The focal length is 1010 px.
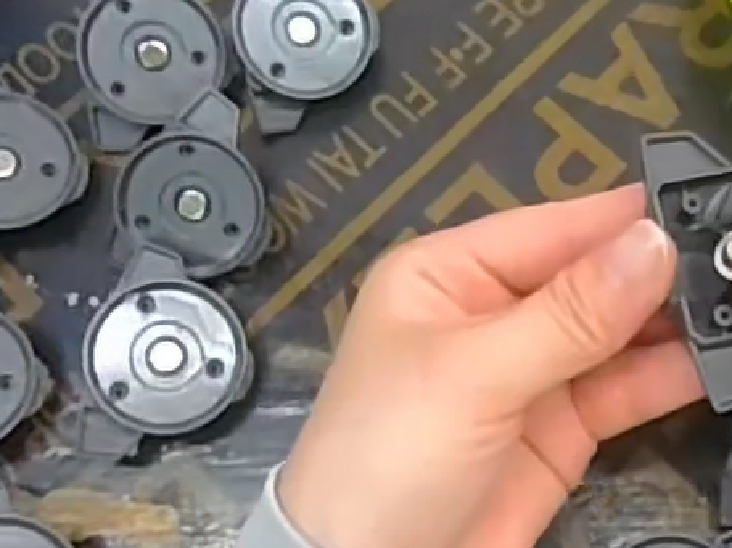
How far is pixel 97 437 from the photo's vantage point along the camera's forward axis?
0.29 metres

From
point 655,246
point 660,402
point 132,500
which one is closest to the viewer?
point 655,246

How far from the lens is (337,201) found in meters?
0.32

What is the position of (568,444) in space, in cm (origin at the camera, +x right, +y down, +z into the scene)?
(4.8, 4.0, 23.4)

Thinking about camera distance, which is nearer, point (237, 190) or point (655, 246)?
point (655, 246)

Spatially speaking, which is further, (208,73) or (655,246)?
(208,73)

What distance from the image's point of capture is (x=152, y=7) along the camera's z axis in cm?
32.3

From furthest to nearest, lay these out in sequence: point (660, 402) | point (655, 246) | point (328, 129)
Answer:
point (328, 129), point (660, 402), point (655, 246)

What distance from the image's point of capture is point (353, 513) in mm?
204

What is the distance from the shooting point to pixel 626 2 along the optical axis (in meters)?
0.33

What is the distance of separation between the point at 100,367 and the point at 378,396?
10.7 cm

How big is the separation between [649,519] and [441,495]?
0.310 ft

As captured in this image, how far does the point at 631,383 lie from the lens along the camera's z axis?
0.737 feet

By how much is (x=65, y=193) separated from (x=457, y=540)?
176 millimetres

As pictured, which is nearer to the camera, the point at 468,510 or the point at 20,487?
the point at 468,510

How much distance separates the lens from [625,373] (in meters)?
0.23

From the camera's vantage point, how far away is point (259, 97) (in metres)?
0.33

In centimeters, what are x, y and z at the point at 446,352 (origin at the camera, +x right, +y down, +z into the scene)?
(1.6, 1.6, 20.3)

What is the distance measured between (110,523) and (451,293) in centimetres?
13.6

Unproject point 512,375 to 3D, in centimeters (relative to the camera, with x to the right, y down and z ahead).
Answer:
(3.0, 2.1, 20.2)

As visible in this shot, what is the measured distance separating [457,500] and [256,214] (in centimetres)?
12.6

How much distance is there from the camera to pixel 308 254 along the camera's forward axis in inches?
12.47

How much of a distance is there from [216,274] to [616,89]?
0.457 feet
